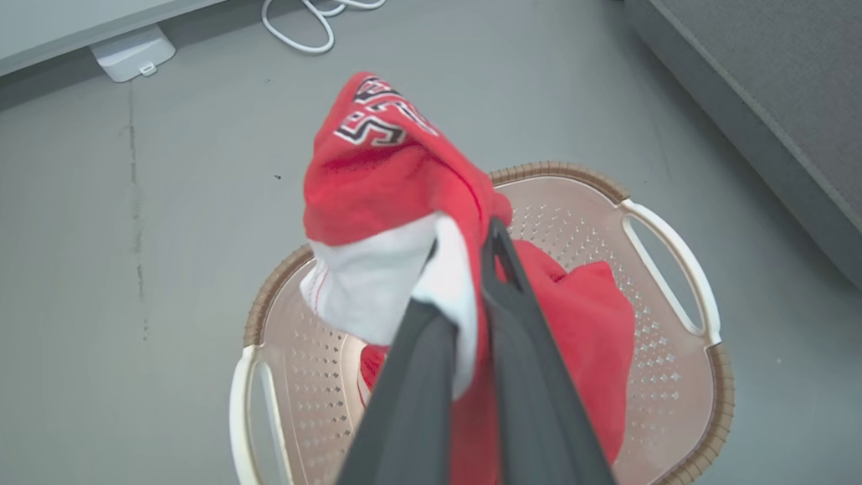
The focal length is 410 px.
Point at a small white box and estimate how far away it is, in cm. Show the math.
Location: (129, 56)
Edge pixels: (101, 66), (170, 43)
Apparent span = √((170 - 101)² + (66 - 43)²) = 73 px
Real span ≈ 9.1 cm
Depth = focal length × real span / apparent span = 410 × 9.1 / 73 = 51.1 cm
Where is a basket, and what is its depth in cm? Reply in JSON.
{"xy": [575, 208], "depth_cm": 33.9}
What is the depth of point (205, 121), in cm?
52.0
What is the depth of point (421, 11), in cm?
62.5
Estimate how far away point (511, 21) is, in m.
0.618
